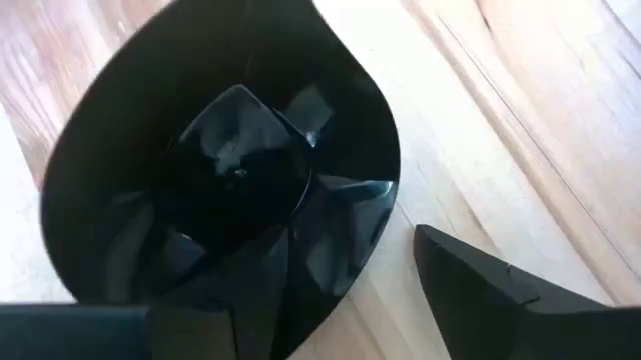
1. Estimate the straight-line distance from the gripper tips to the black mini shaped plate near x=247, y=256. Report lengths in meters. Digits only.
0.041
